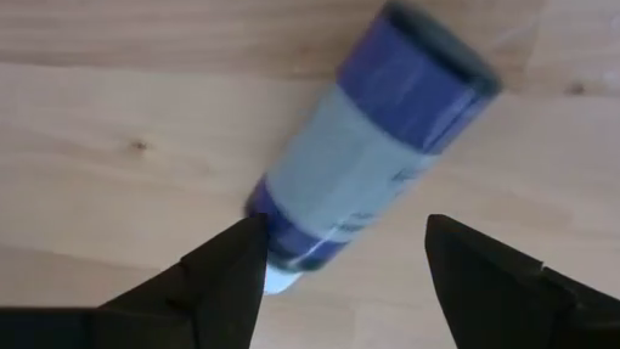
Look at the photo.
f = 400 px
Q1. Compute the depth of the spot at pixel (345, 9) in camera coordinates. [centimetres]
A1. 11.2cm.

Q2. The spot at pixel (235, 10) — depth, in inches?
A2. Maybe 4.7in.

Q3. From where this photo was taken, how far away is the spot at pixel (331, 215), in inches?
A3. The spot at pixel (331, 215) sits about 4.2in away.

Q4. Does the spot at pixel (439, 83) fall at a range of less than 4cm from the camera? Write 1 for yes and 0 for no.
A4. 0

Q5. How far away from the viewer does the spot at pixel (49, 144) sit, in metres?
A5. 0.159m from the camera.

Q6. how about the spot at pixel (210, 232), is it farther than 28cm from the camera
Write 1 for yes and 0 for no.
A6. 0

